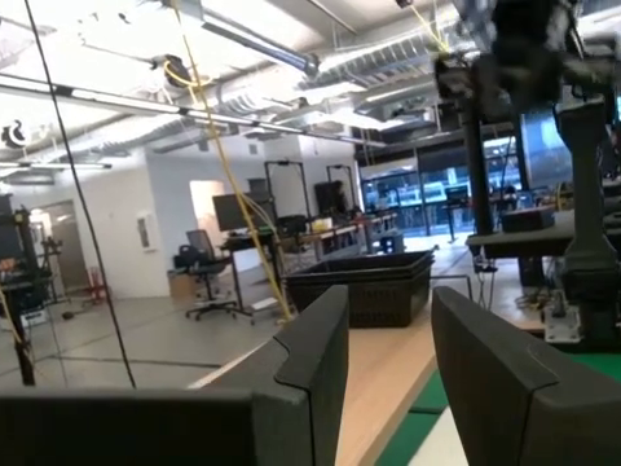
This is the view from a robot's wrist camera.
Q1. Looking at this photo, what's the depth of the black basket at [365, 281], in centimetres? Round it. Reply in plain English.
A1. In this image, the depth of the black basket at [365, 281] is roughly 45 centimetres.

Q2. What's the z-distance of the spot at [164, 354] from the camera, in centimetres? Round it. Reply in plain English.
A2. The spot at [164, 354] sits 368 centimetres from the camera.

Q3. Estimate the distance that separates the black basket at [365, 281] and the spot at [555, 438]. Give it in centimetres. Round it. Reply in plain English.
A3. Going straight from the black basket at [365, 281] to the spot at [555, 438] covers 40 centimetres.

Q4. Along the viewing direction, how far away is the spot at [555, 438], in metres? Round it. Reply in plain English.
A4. The camera is separated from the spot at [555, 438] by 0.05 metres.

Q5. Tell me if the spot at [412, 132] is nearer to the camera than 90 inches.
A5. nope

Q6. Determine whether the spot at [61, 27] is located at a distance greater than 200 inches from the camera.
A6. nope

